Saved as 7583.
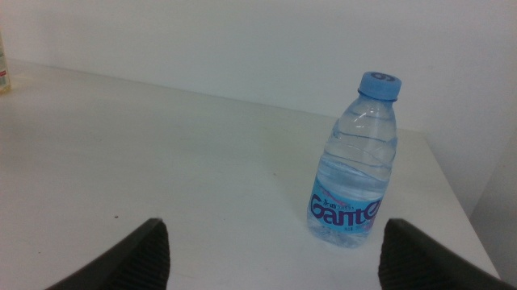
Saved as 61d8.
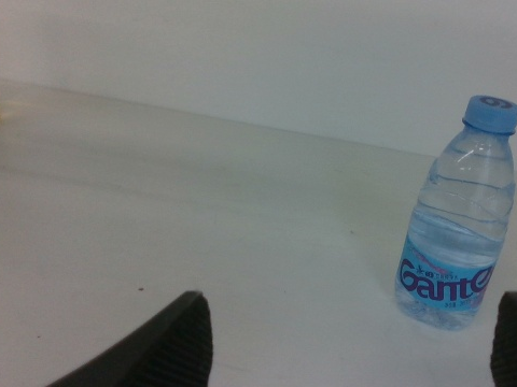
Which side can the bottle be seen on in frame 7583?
right
